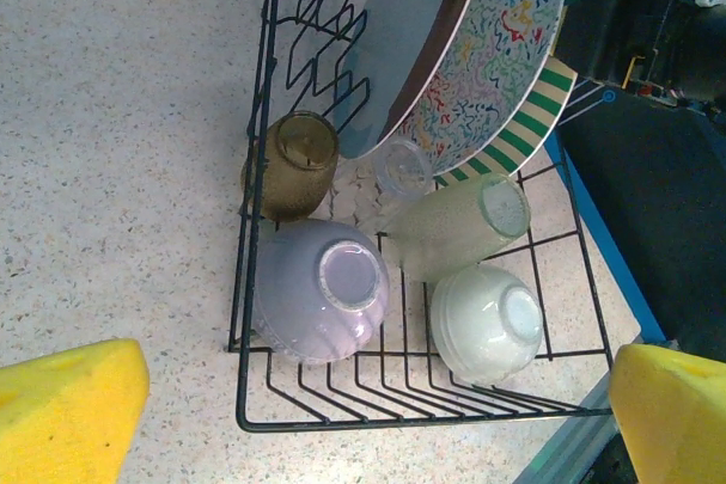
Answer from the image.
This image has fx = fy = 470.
Q1. From the camera's view, does putting your hand on the right side of the pale translucent cup seen at (453, 227) and pushing move the pale translucent cup seen at (453, 227) toward the brown cup seen at (292, 164)?
A1. Yes

Q2. If this photo were turned upside down, would the pale translucent cup seen at (453, 227) show up to the right or left of the brown cup seen at (292, 164)?
A2. Left

Q3. If I add a logo on one half, which half makes it overlap the white bowl seen at (488, 320), right or left?
A3. Right

Q4. Which side of the photo is the white bowl seen at (488, 320) not on, right or left?
A4. Left

